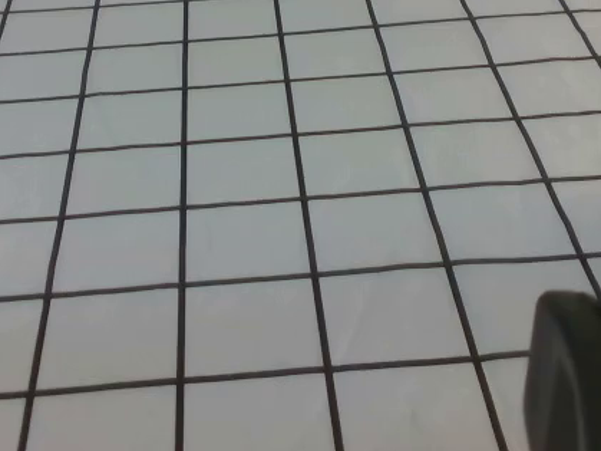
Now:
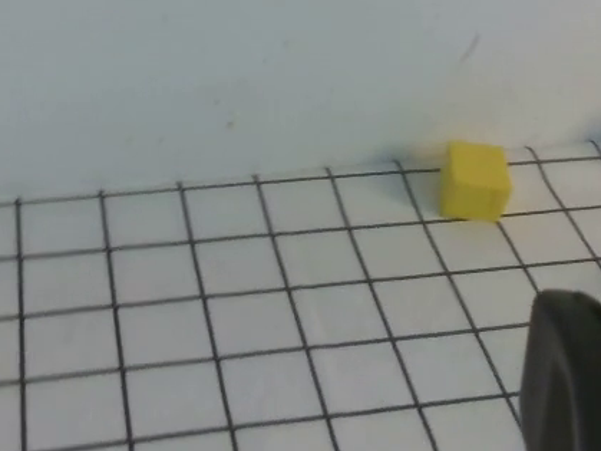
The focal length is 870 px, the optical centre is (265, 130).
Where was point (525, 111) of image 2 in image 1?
out of view
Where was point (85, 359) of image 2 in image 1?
out of view
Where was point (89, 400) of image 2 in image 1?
[337, 7]
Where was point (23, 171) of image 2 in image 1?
out of view
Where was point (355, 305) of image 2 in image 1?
out of view
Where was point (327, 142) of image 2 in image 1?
out of view
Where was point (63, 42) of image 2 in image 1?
out of view
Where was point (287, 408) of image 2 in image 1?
[528, 14]
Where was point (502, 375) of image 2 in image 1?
out of view
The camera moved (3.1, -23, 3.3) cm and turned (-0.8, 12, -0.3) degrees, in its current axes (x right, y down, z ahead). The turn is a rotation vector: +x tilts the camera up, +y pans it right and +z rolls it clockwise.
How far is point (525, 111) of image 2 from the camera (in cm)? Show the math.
In image 1: out of view, so can't triangulate
Depth ~ 60.9 cm
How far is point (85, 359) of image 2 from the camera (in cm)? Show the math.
In image 1: out of view, so can't triangulate
Depth ~ 50.2 cm
